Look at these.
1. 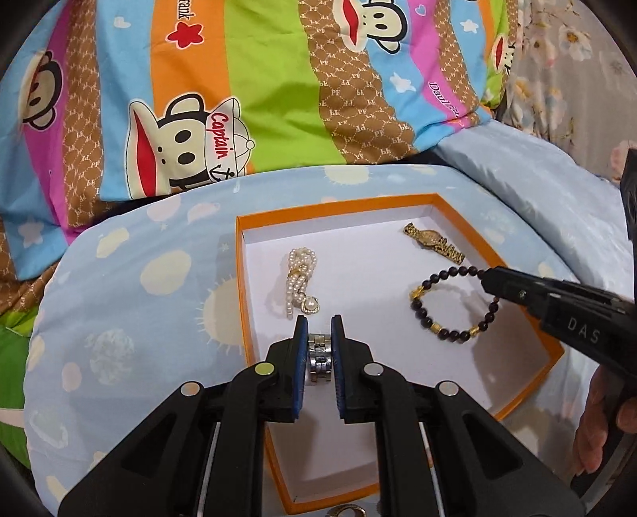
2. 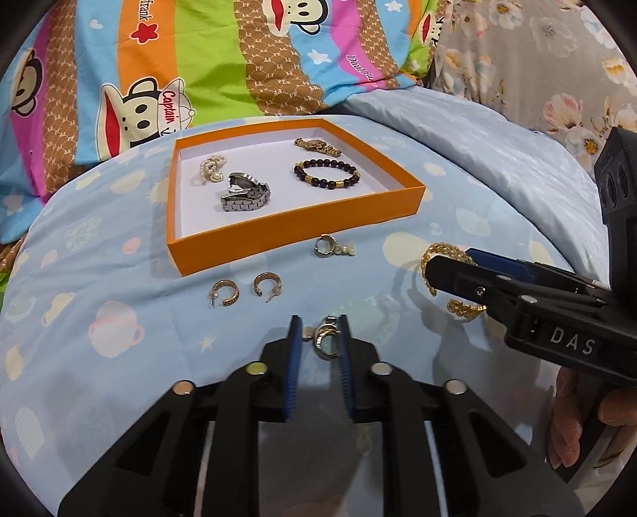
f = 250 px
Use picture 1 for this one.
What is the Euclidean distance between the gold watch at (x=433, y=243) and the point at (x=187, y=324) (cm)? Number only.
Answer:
22.2
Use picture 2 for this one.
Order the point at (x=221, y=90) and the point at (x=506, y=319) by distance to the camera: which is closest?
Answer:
point at (x=506, y=319)
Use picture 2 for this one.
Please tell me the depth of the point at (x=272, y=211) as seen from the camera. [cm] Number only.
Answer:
20.4
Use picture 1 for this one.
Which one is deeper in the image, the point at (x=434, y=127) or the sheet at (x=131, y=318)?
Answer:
point at (x=434, y=127)
